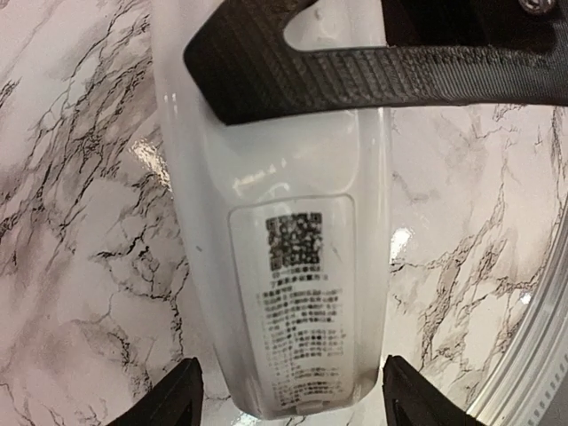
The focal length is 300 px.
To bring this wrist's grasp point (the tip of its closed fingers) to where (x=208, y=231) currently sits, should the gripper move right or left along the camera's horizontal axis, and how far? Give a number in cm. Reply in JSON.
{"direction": "left", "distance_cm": 1.7}

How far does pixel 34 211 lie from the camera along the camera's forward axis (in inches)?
4.87

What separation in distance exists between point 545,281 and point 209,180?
272mm

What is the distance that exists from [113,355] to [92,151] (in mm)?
108

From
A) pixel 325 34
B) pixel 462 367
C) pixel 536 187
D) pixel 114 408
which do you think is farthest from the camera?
pixel 536 187

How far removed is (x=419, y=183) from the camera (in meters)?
0.17

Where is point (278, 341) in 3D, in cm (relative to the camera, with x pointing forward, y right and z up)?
(6.5, -0.3, -2.8)

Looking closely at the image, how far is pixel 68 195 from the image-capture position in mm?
129

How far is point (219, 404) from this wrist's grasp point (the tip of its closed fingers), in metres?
0.07

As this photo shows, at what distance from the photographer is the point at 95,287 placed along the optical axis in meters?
0.13

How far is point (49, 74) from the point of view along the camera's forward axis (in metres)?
0.13

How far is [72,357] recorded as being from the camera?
0.12 meters

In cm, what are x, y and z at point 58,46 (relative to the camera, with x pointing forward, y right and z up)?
(13.2, -15.0, 11.2)

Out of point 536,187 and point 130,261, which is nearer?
point 130,261

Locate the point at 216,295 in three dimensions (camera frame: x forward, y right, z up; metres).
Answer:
(0.064, -0.016, -0.017)

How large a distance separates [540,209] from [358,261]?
9.28 inches

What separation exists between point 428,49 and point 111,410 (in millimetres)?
196

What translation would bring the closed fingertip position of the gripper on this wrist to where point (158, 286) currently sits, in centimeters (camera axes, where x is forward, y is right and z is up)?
(4.2, -6.5, 2.0)

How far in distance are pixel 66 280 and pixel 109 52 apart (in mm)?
133

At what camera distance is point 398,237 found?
0.16m

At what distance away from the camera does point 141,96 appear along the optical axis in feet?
0.46

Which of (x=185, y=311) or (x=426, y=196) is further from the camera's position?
(x=426, y=196)

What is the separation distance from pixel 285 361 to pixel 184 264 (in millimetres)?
88

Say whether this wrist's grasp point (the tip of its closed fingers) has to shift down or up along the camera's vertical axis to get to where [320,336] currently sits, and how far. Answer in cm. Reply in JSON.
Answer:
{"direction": "up", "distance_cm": 2.6}

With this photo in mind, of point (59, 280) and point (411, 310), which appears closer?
point (59, 280)

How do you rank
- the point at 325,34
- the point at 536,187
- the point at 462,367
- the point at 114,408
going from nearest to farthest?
1. the point at 325,34
2. the point at 114,408
3. the point at 462,367
4. the point at 536,187

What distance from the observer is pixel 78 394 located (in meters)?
0.12
